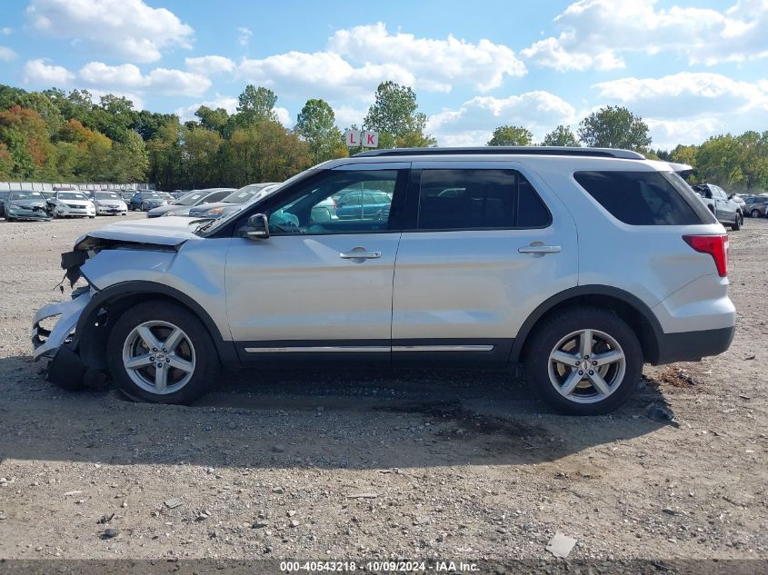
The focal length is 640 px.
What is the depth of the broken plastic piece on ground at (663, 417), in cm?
492.2
